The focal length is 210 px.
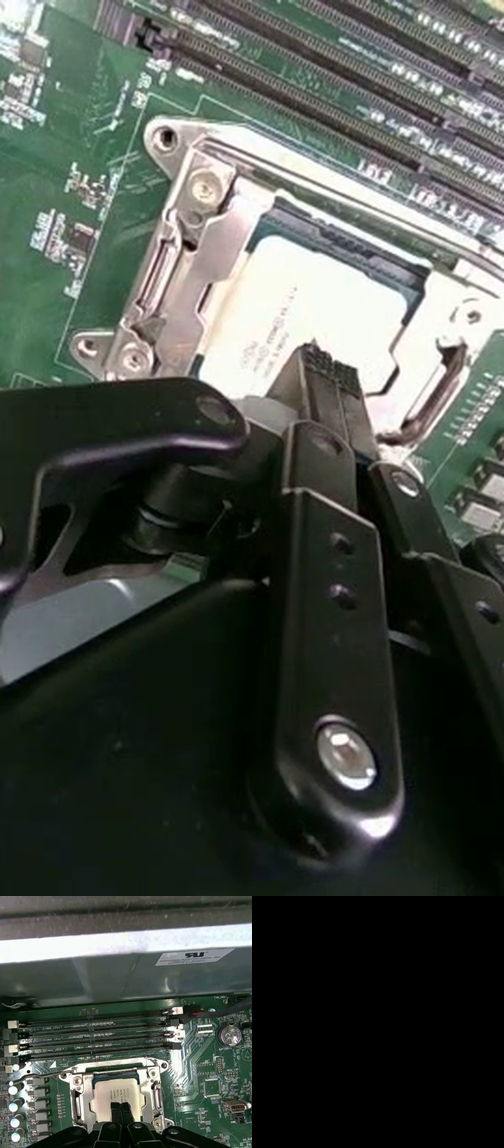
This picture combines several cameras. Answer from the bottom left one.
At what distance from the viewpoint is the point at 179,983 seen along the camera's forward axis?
0.149 metres

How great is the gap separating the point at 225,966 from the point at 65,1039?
0.455 feet

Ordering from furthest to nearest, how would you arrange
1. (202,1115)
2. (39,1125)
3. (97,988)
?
(202,1115)
(39,1125)
(97,988)

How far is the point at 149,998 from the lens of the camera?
0.642 ft

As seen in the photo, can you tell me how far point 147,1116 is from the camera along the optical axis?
0.187m

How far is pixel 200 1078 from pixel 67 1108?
128 mm

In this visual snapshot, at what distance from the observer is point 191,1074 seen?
20.2cm

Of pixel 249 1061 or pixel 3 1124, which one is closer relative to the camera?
pixel 3 1124

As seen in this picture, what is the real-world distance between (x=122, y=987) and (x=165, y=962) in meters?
0.049

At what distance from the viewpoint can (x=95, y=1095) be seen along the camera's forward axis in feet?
0.598

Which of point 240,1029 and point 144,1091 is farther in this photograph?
point 240,1029

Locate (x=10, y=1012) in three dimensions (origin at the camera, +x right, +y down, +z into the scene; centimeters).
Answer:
(-10.6, -0.9, 18.4)

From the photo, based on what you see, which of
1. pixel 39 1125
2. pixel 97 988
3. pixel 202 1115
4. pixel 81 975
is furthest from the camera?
pixel 202 1115

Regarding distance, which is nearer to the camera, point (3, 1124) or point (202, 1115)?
point (3, 1124)

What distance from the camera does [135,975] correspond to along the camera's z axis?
0.116 m

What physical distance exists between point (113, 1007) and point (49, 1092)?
9.8cm

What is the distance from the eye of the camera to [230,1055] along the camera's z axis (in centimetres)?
20.8

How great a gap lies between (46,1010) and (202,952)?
14.6cm

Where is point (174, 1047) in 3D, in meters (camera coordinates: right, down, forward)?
(0.042, 0.022, 0.182)

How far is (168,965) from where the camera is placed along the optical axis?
0.102 meters

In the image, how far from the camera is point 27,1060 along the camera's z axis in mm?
181

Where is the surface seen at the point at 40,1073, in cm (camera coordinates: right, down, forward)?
(-7.8, 4.7, 18.5)

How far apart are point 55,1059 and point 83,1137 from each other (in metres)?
0.104
